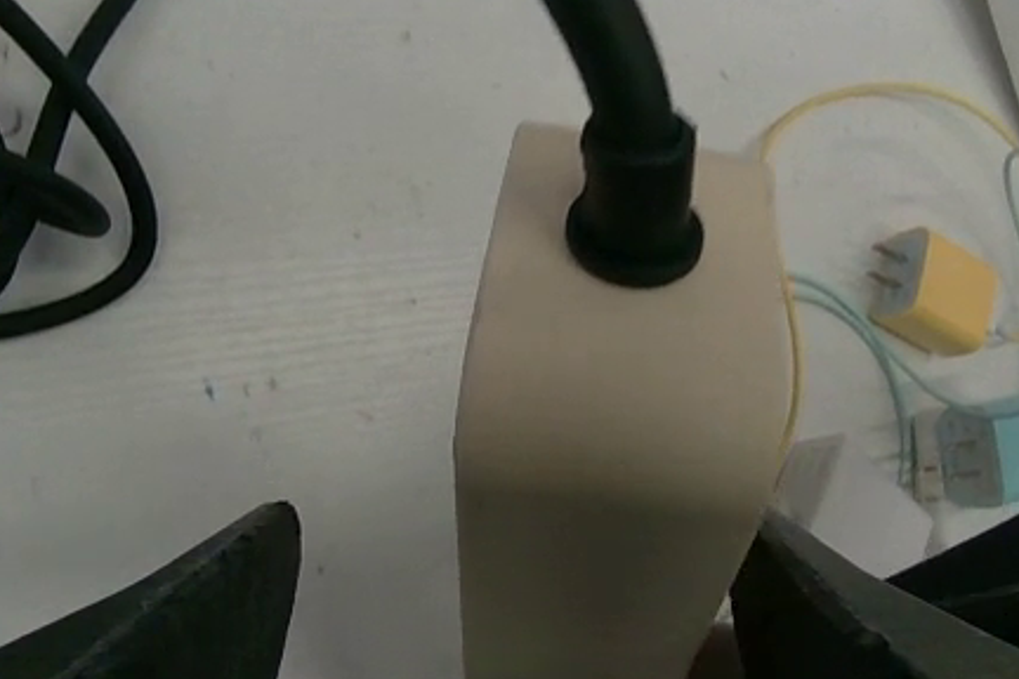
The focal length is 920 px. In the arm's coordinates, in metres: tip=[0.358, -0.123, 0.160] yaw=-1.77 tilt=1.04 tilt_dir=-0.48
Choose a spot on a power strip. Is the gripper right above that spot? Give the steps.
Power strip: at (609, 397)
Going straight down, the gripper lands at: (321, 496)
Gap right in the image ≈ -0.019 m (as if seen from straight overhead; perspective puts the point's pixel right of the landing spot)
Gap up in the image ≈ 0.013 m
Image right, in the arm's axes = (cos(yaw), sin(yaw)) = (cos(-1.77), sin(-1.77)) = (-0.198, -0.980)
Image up, in the arm's axes = (-sin(yaw), cos(yaw)) = (0.980, -0.198)
Move = gap right × image right + gap up × image up = -0.019 × (-0.198, -0.980) + 0.013 × (0.980, -0.198) = (0.017, 0.016) m
New position = tip + move = (0.358, -0.123) + (0.017, 0.016) = (0.375, -0.107) m
Distance to move = √(0.017² + 0.016²) = 0.023 m
Lined up (within 0.02 m)? 0.023 ≥ 0.02, so no
